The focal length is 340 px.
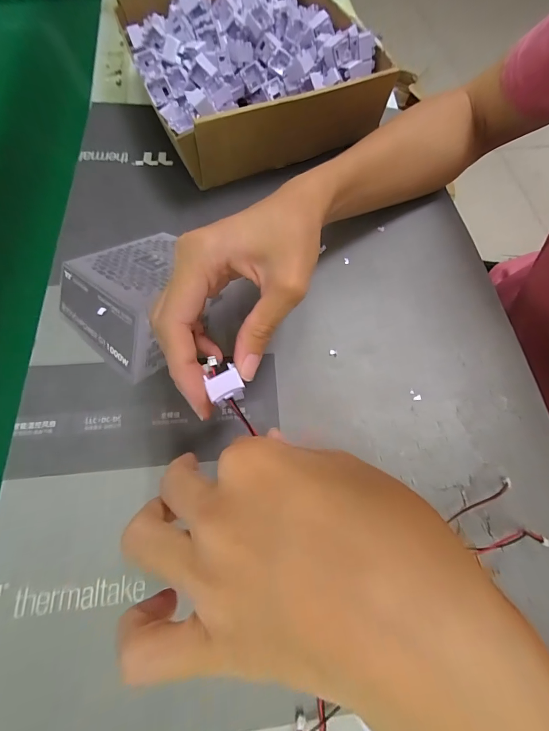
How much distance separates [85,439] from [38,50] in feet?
2.100

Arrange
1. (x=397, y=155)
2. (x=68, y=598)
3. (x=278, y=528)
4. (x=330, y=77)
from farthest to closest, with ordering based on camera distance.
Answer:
(x=330, y=77) → (x=397, y=155) → (x=68, y=598) → (x=278, y=528)

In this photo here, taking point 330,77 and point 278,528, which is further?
point 330,77

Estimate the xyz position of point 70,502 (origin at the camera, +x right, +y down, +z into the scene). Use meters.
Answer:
(-0.122, 0.079, 0.226)

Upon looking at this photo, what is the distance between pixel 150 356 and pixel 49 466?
8.7 centimetres

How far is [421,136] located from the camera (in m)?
0.255

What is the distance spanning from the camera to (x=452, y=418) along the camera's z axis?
9.63 inches

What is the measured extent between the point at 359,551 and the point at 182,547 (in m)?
0.066

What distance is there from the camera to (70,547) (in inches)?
8.65

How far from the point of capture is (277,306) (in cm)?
18.9

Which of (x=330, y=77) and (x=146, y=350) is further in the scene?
(x=330, y=77)

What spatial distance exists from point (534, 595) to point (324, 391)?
0.169m

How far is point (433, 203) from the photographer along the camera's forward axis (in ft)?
1.009

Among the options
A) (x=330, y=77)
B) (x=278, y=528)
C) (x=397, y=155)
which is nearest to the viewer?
(x=278, y=528)

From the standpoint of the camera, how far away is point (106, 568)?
217 mm

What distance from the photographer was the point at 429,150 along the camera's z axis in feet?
0.856

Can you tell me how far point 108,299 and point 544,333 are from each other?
0.364m

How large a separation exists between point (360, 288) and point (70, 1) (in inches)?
23.36

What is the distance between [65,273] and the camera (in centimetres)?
26.6

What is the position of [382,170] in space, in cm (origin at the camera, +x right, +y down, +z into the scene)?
(8.2, -14.9, 23.9)

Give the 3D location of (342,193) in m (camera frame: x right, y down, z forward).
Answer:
(0.047, -0.121, 0.221)

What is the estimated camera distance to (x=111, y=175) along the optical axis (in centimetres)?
30.6
